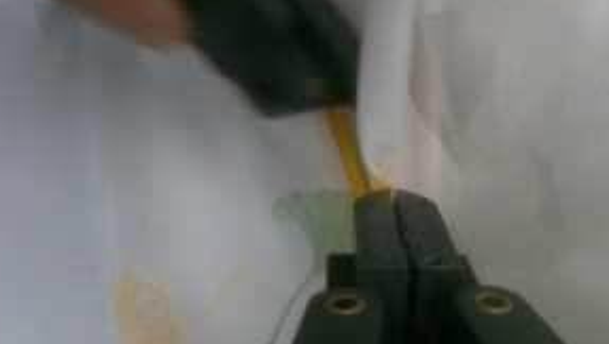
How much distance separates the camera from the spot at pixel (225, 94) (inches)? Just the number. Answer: 7.4
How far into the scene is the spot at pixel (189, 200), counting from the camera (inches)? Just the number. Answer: 6.7
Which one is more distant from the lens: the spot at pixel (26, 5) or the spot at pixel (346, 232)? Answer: spot at pixel (26, 5)
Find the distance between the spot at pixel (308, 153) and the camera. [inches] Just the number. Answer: 6.9
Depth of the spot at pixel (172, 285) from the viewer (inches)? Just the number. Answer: 6.2
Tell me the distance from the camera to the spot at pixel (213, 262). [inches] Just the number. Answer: 6.4
